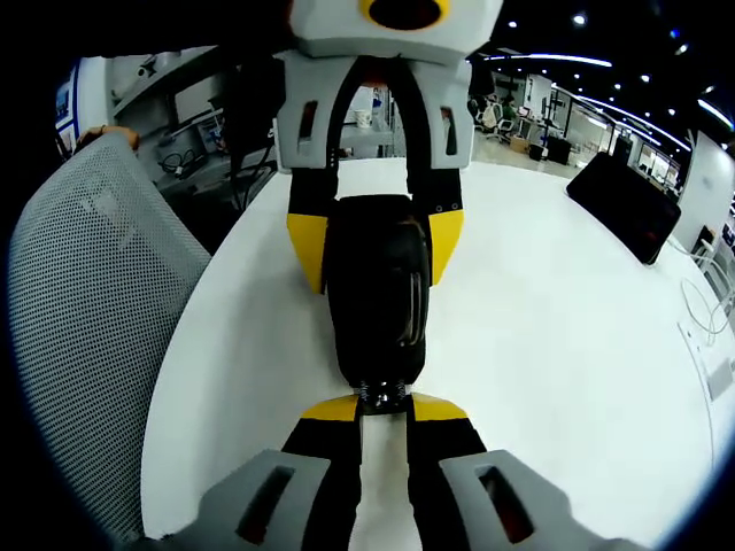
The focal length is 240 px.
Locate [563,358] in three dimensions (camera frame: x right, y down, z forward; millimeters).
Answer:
(134, 56, 132)

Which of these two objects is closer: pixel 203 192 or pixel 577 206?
pixel 577 206

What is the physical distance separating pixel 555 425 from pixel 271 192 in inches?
16.82

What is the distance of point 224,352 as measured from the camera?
0.144 metres

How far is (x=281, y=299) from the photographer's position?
0.180 m

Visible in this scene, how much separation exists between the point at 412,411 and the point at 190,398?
148 millimetres

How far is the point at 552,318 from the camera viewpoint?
6.22 inches

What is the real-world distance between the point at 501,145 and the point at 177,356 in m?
5.013

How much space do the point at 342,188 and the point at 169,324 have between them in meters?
0.277

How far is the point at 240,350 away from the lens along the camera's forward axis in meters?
0.146

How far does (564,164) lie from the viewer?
10.722 feet

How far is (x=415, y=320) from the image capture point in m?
0.100

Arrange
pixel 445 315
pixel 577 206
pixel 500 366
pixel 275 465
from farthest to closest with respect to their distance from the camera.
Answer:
pixel 577 206, pixel 445 315, pixel 500 366, pixel 275 465

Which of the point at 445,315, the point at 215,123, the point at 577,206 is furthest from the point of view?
the point at 215,123

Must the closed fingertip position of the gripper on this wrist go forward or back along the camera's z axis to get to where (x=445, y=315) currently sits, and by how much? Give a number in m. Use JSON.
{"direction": "forward", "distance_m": 0.041}

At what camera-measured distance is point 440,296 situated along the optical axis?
0.588ft

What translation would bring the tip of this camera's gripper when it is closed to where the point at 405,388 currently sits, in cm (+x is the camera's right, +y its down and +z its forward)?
(1.2, -0.1, 0.4)

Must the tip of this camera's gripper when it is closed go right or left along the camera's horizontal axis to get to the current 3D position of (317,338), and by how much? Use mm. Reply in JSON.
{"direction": "left", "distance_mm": 44}

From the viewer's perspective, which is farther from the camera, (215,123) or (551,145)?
(551,145)

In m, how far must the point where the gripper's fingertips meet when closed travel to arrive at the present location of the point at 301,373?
0.052

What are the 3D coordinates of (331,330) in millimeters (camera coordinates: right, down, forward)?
(-31, 33, 160)

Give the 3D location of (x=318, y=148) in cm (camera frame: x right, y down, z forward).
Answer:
(-2.7, -6.1, 9.8)

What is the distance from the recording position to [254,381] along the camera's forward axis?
0.131m

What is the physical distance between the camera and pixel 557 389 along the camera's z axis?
0.384 ft

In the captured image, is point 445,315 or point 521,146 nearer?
point 445,315

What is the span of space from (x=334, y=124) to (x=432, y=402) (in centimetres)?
13.2

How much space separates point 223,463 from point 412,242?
6.21 inches
